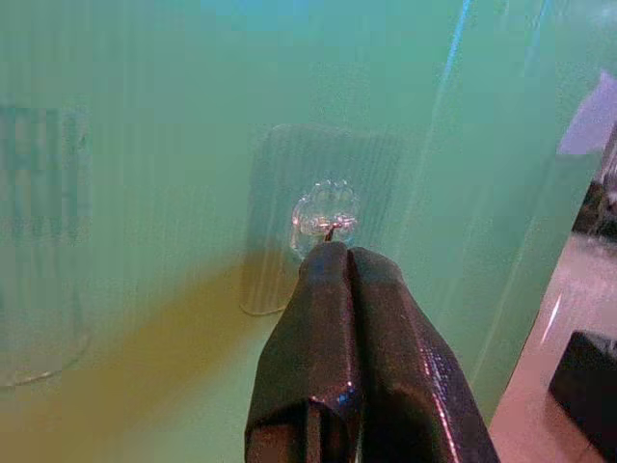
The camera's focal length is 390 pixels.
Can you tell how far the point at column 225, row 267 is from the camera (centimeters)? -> 11.2cm
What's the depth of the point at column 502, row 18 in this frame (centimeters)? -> 15.1cm
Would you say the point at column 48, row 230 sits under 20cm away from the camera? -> Yes
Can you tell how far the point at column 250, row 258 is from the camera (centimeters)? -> 11.6cm
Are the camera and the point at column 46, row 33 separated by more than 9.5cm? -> No
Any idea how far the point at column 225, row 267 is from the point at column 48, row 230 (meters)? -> 0.044m
